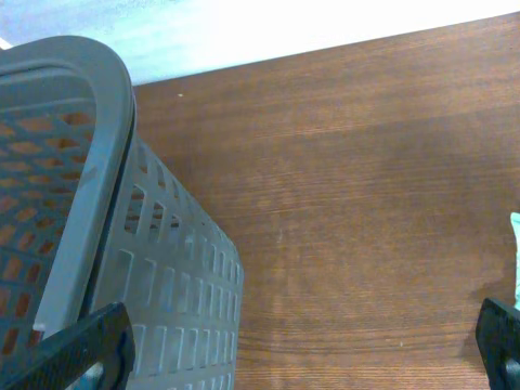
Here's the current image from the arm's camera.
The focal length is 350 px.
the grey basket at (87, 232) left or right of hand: left
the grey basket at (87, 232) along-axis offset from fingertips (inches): 2
